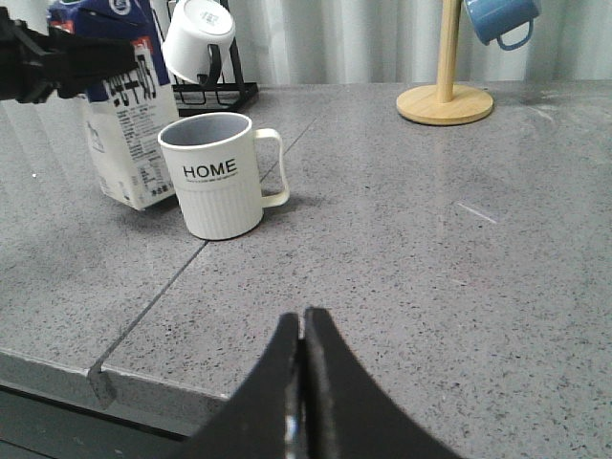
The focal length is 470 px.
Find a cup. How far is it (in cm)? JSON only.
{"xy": [208, 147], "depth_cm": 38.2}
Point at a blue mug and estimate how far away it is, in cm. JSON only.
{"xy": [493, 18], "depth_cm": 55.0}
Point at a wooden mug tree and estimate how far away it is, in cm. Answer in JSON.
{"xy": [445, 102], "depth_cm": 63.8}
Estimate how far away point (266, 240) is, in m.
0.427
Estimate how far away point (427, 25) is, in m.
0.731
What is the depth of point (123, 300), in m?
0.378
